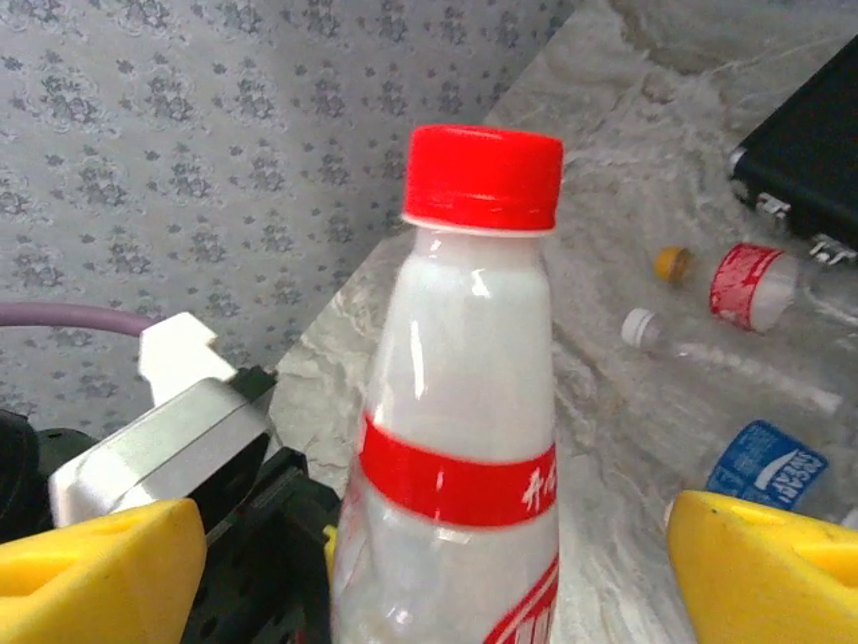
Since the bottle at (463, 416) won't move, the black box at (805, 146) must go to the left in the image to meet it.
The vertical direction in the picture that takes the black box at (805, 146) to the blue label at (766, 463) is down.
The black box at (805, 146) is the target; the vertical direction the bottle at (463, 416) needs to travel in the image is up.
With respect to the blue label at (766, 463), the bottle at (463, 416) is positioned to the left in the frame.
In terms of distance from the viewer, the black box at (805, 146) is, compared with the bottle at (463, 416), farther.
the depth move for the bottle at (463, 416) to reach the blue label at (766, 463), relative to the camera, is farther
